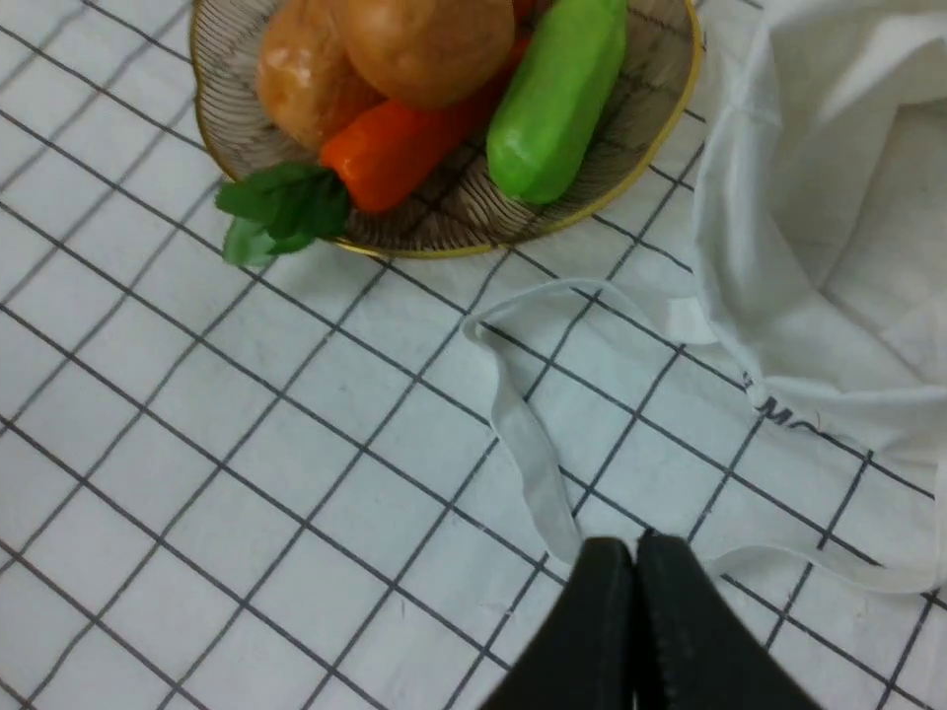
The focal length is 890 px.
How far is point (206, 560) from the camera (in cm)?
38.0
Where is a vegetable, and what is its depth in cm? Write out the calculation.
Pixel: (543, 124)
Opposite edges: (515, 76), (601, 112)
Size in the image = sqrt((601 - 515)^2 + (112 - 76)^2) = 93 px
Physical size: about 4.5 cm
Depth = focal length * physical size / size in the image = 890 * 4.5 / 93 = 43.1 cm
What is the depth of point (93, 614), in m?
0.373
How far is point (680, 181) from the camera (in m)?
0.455
